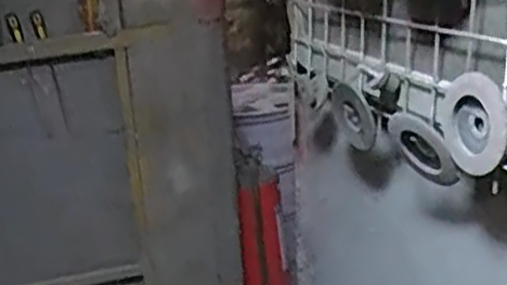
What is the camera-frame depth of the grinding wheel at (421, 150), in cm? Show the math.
Opposite edges: (401, 111), (447, 185)
Physical size parallel to the image plane ≈ 9.7 cm
Size in pixels = √((447 − 401)² + (185 − 111)²) = 87 px
Focal length ≈ 690 px
Depth = focal length × physical size / size in pixels = 690 × 9.7 / 87 = 76.9 cm
